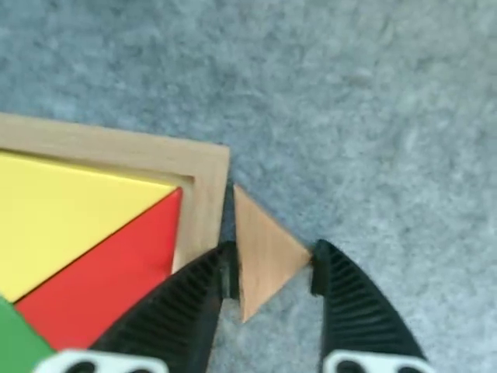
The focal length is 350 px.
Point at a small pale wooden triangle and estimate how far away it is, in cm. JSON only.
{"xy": [264, 232], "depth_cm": 11.5}
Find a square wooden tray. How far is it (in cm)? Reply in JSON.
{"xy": [204, 166], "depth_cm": 10.7}
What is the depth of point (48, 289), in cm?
11.5
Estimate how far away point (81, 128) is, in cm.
10.6
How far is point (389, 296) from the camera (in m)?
0.125
